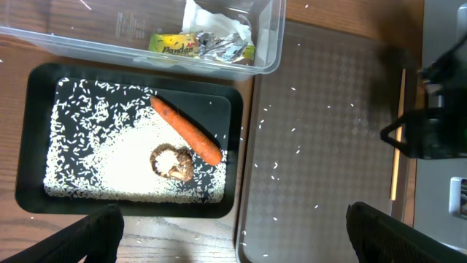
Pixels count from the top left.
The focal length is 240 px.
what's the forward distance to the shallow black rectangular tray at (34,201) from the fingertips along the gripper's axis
6.7 inches more.
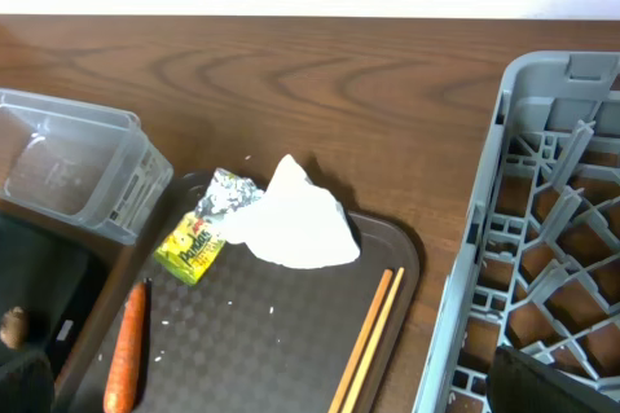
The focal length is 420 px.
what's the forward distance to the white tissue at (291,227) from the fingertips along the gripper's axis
11.8 inches more.
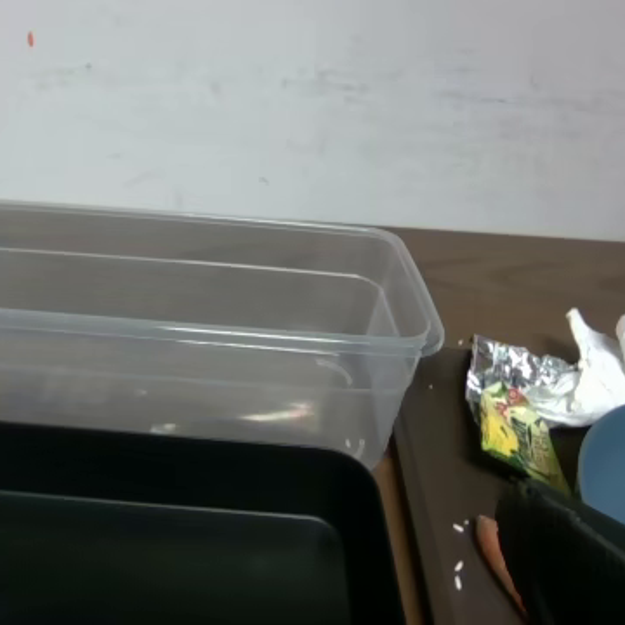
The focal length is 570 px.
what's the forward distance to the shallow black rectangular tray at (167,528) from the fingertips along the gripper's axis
5.2 inches more.
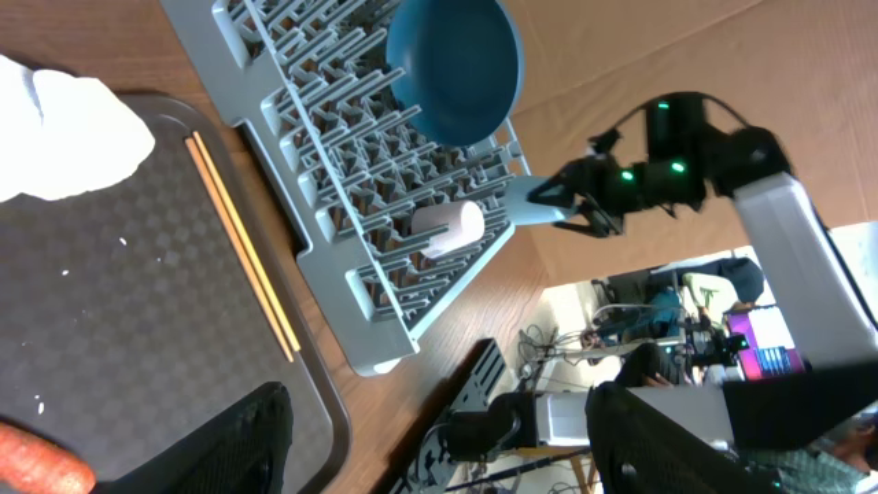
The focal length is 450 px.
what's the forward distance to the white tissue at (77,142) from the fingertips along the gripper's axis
10.2 inches more.
